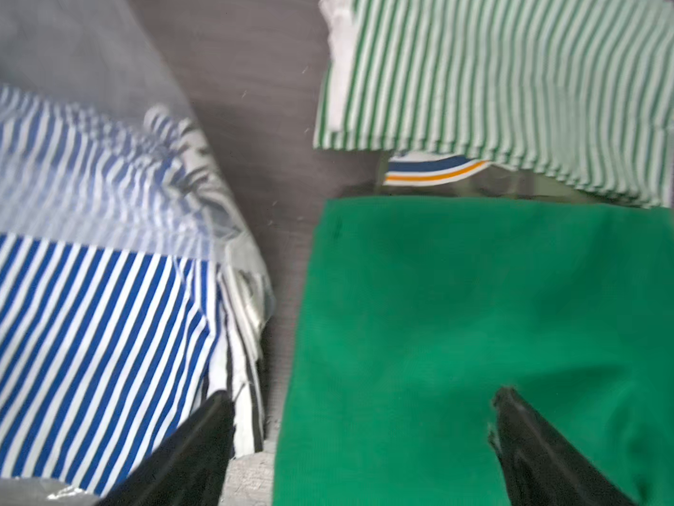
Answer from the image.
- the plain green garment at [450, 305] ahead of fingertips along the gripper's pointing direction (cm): 8.4
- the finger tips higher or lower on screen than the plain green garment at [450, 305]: lower
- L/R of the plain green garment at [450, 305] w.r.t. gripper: right
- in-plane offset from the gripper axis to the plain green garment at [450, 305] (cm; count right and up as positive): 4.0, -3.7
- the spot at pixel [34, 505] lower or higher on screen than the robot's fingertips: lower
